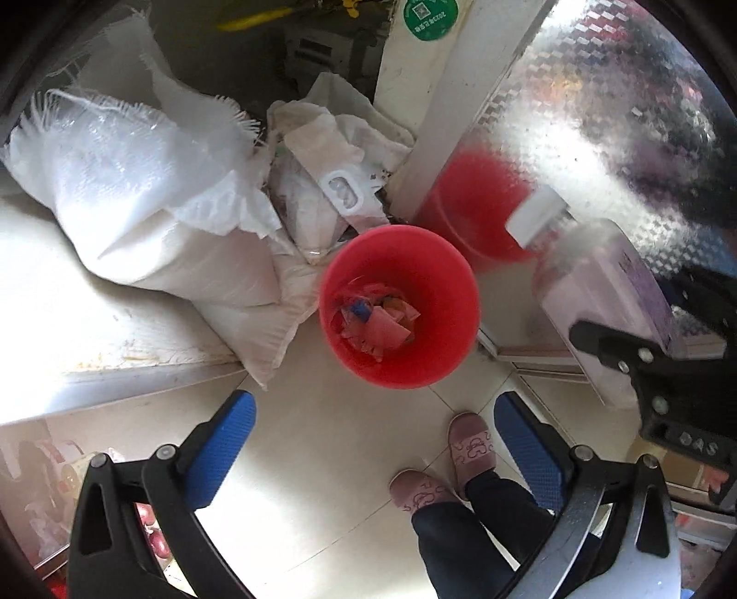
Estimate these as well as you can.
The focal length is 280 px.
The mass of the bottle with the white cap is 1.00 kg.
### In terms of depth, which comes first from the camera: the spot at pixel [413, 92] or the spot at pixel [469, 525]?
The spot at pixel [413, 92]

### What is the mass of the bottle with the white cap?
1.00 kg

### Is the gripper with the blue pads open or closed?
The gripper is open.

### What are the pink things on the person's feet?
Pink slippers

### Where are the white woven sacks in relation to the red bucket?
The white woven sacks are next to the red bucket, on its left.

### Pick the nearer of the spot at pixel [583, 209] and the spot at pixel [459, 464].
The spot at pixel [583, 209]

